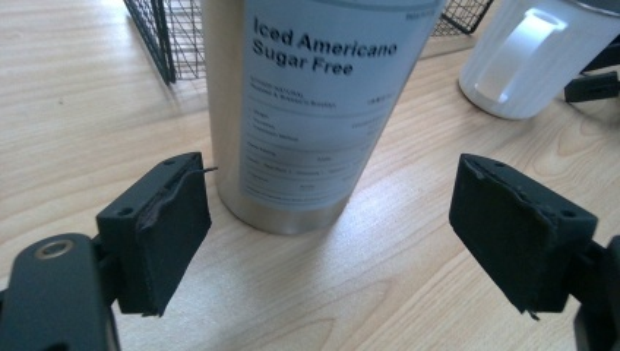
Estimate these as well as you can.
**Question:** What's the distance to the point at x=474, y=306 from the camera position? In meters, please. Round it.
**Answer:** 0.17

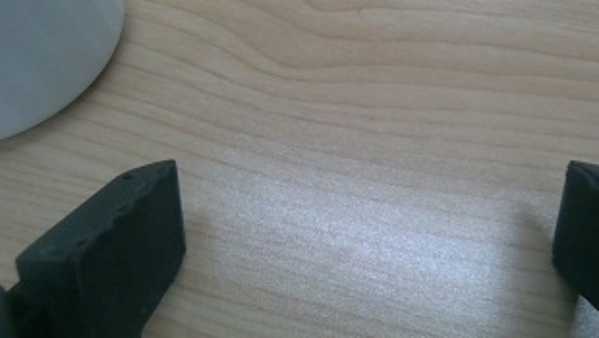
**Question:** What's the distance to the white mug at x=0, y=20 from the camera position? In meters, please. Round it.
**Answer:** 0.09

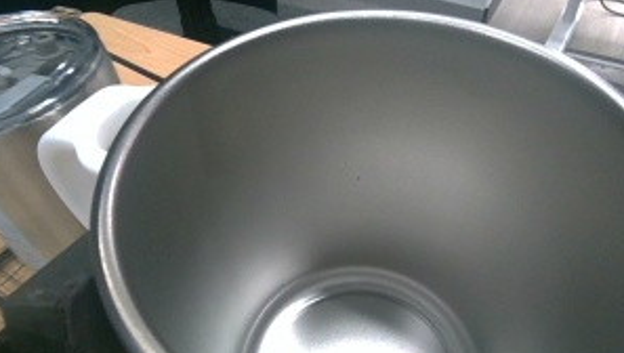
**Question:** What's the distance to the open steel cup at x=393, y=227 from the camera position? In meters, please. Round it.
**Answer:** 0.12

